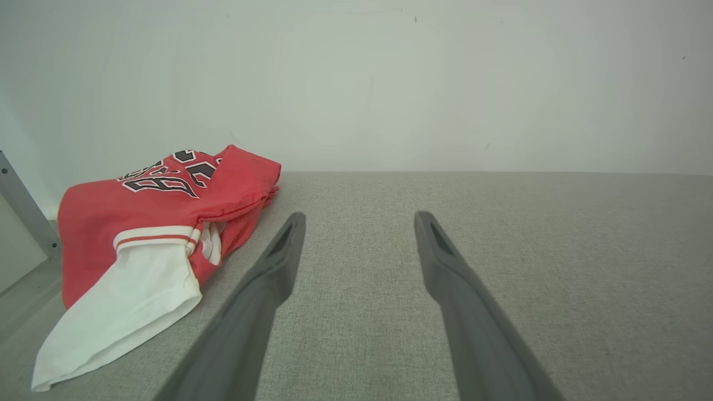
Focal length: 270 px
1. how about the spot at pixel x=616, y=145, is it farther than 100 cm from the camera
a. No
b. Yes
a
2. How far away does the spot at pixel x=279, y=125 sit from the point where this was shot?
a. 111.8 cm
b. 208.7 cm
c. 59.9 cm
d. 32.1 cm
c
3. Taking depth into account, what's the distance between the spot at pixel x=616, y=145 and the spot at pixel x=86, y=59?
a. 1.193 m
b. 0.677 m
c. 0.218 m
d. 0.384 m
a
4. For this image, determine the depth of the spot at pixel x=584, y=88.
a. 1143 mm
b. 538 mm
b
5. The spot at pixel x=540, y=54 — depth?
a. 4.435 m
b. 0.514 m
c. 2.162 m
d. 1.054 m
b
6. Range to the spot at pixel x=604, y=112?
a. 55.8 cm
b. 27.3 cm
a
